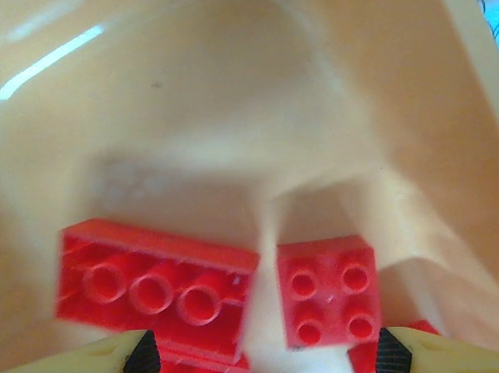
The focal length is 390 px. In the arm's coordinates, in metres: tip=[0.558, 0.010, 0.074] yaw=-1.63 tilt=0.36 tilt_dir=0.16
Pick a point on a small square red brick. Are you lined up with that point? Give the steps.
Small square red brick: at (327, 289)
Going straight down, the gripper lands at: (274, 301)
Gap right in the image ≈ 0.017 m
Gap up in the image ≈ 0.004 m
Image right, in the arm's axes = (cos(yaw), sin(yaw)) = (cos(-1.63), sin(-1.63)) = (-0.059, -0.998)
Image up, in the arm's axes = (-sin(yaw), cos(yaw)) = (0.998, -0.059)
Move = gap right × image right + gap up × image up = 0.017 × (-0.059, -0.998) + 0.004 × (0.998, -0.059) = (0.003, -0.017) m
New position = tip + move = (0.558, 0.010) + (0.003, -0.017) = (0.561, -0.007) m
Distance to move = √(0.003² + (-0.017)²) = 0.017 m
Lined up (within 0.02 m)? 0.017 < 0.02, so yes
